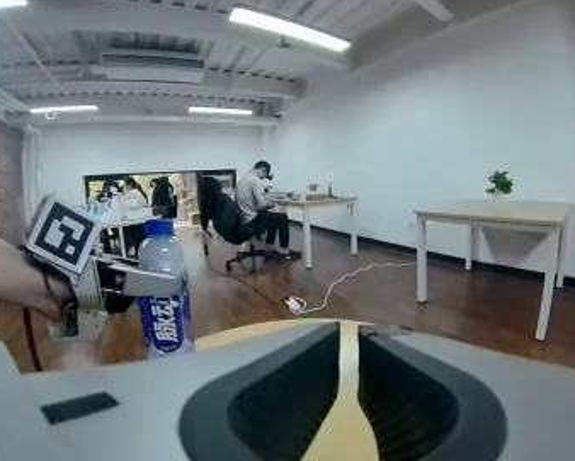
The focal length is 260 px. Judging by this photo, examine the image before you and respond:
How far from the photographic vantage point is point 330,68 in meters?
3.440

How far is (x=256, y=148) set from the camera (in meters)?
5.500

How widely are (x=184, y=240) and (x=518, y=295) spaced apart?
181.05 inches

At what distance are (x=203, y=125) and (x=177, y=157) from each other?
81.5 cm

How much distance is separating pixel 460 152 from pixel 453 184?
332 millimetres

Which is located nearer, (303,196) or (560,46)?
(560,46)

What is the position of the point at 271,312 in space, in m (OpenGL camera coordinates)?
(-0.130, -0.611, -1.948)

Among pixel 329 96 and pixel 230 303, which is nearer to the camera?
pixel 230 303

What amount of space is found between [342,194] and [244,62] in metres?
2.581

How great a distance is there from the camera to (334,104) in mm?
3545

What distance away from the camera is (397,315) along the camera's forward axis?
165.2cm

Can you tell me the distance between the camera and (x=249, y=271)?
9.245 ft

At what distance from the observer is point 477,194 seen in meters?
1.963

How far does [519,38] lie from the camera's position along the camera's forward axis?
1.217m

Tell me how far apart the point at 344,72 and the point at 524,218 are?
10.452 ft

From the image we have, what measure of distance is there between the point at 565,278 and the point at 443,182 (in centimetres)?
146.2

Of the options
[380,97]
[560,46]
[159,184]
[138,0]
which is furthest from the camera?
[159,184]

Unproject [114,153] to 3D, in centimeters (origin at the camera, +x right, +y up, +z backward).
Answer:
(-335.7, 135.7, -456.0)

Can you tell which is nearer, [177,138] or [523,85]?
[523,85]

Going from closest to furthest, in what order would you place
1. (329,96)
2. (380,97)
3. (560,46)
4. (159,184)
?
(560,46), (380,97), (329,96), (159,184)

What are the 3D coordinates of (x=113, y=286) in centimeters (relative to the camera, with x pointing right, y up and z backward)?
(-22.4, -7.4, -31.4)

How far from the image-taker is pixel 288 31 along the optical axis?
6.042ft

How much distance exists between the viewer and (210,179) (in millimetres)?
2493
